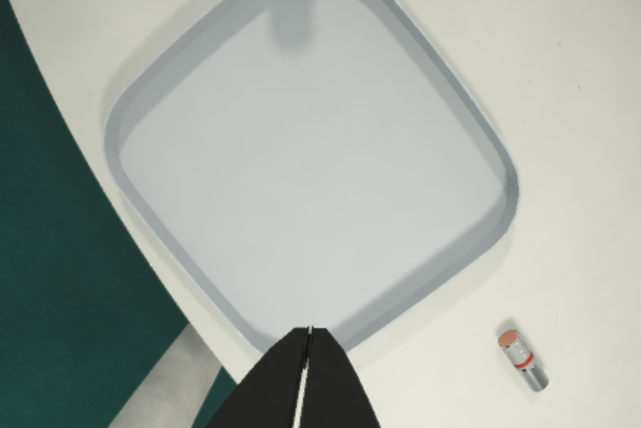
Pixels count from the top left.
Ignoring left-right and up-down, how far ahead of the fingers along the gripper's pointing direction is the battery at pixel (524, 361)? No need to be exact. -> 17 centimetres
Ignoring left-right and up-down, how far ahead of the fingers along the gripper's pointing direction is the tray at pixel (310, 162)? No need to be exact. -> 19 centimetres
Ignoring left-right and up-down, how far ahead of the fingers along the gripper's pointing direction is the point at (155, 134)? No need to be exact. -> 19 centimetres
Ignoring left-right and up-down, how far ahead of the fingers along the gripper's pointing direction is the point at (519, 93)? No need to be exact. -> 19 centimetres
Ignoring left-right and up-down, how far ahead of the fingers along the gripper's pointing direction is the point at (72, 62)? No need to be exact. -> 19 centimetres
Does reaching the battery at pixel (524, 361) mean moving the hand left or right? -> right
